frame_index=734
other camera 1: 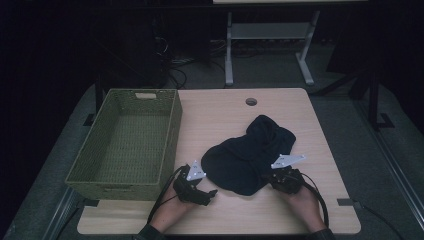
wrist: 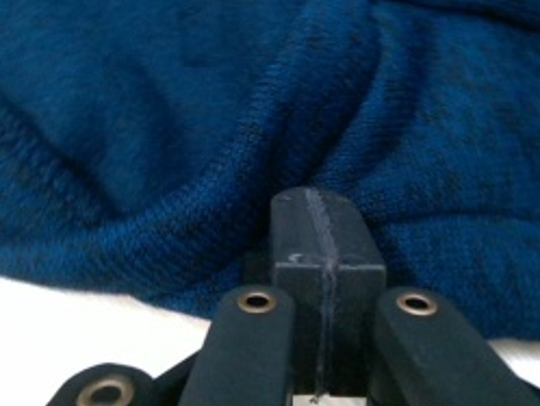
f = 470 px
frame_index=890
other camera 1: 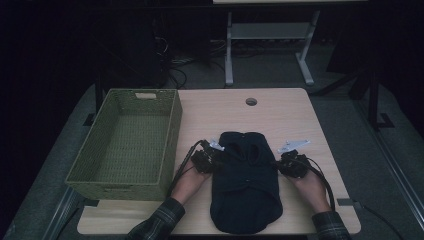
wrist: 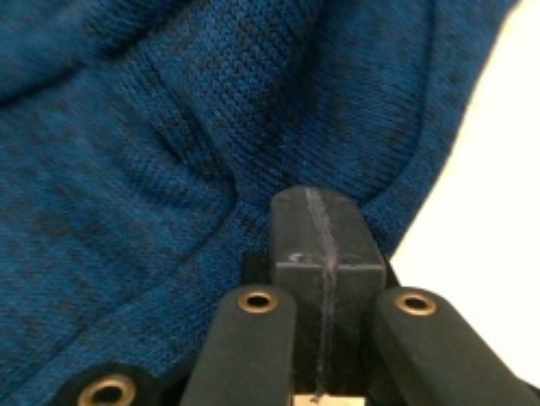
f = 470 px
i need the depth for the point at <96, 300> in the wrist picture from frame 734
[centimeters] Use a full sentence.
The photo places the point at <96, 300> in the wrist picture from frame 734 at a depth of 9.6 centimeters.
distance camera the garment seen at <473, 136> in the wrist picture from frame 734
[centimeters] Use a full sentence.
Along the camera's viewing axis, the garment seen at <473, 136> in the wrist picture from frame 734 is 10.7 centimeters out.
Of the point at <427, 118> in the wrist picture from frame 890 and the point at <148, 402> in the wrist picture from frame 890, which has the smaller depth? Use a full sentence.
The nearer to the camera, of the point at <427, 118> in the wrist picture from frame 890 and the point at <148, 402> in the wrist picture from frame 890, is the point at <148, 402> in the wrist picture from frame 890.
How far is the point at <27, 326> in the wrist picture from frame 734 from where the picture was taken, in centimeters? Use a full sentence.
The camera sees the point at <27, 326> in the wrist picture from frame 734 at a depth of 11.3 centimeters.
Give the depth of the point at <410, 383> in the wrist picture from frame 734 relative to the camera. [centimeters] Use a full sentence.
From the lens, the point at <410, 383> in the wrist picture from frame 734 is about 6.0 centimeters away.
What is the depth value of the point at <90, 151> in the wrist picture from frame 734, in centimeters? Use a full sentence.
The estimated depth of the point at <90, 151> in the wrist picture from frame 734 from the camera is 10.5 centimeters.
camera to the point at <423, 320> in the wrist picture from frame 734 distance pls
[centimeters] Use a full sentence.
The distance from the camera to the point at <423, 320> in the wrist picture from frame 734 is 6.7 centimeters.
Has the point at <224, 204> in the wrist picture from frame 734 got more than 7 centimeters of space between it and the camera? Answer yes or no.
yes
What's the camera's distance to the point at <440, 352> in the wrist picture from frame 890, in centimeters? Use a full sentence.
Along the camera's viewing axis, the point at <440, 352> in the wrist picture from frame 890 is 6.1 centimeters out.
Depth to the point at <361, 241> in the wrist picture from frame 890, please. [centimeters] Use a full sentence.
From the lens, the point at <361, 241> in the wrist picture from frame 890 is about 8.4 centimeters away.
